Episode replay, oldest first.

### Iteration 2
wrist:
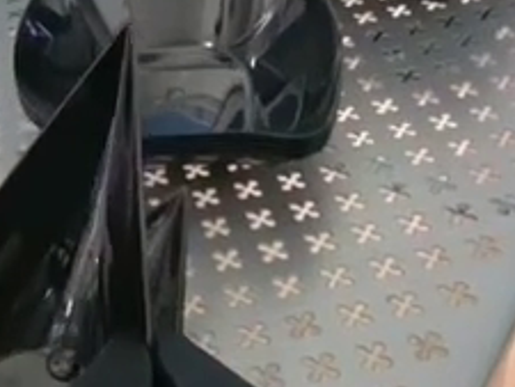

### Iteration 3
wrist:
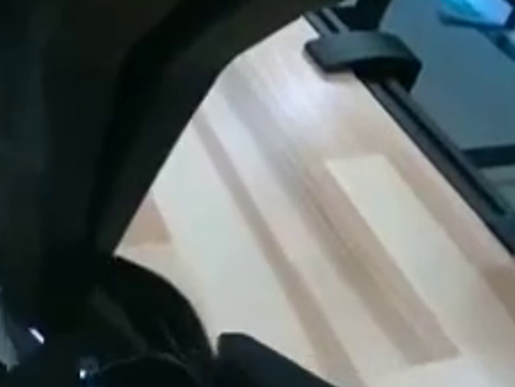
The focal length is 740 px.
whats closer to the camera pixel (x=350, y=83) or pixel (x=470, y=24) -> pixel (x=350, y=83)
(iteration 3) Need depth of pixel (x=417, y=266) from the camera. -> 0.32 m
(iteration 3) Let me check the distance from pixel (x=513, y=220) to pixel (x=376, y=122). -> 0.08 m
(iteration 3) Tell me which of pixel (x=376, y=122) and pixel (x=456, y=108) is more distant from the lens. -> pixel (x=456, y=108)
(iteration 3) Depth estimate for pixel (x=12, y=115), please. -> 0.12 m
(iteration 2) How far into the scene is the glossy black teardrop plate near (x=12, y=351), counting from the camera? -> 0.12 m
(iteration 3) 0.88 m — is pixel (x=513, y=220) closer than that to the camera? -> yes
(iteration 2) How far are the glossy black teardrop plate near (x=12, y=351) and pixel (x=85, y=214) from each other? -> 0.03 m
